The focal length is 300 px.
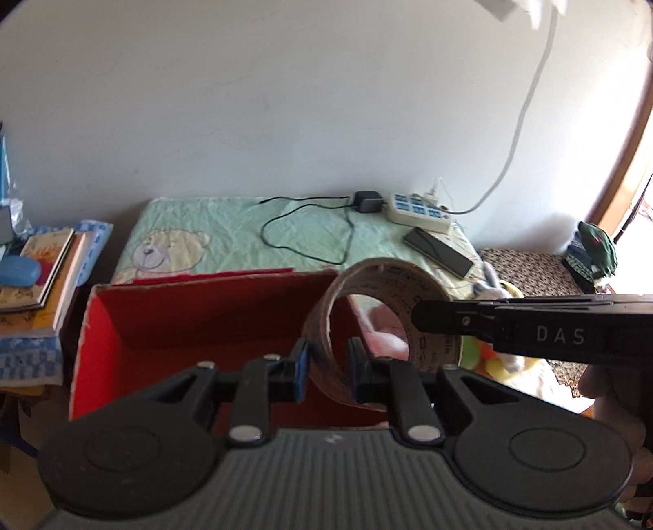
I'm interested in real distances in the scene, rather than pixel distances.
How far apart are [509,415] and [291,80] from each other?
72.8 centimetres

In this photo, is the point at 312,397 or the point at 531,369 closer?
the point at 312,397

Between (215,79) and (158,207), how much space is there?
1.163ft

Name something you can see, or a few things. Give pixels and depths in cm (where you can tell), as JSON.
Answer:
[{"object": "bed", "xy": [229, 237], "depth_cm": 64.1}, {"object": "tape roll", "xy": [380, 338]}, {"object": "open red box", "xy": [196, 322], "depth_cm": 38.4}]

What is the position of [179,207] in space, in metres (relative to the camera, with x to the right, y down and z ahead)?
(-0.404, -0.161, 0.698)

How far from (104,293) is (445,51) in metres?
0.870

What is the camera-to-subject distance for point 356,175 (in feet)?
2.617

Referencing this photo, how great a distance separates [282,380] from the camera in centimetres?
9.8

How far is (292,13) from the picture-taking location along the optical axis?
0.486 m

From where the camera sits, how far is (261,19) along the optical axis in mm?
483

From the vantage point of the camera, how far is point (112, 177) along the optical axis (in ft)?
2.068

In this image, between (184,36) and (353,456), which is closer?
(353,456)

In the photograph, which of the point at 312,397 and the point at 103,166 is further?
the point at 103,166

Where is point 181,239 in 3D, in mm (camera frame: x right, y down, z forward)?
(-344, -68, 609)

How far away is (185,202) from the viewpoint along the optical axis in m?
0.714

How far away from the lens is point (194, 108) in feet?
1.924

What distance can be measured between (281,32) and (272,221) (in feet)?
1.495

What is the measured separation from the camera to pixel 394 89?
2.133ft
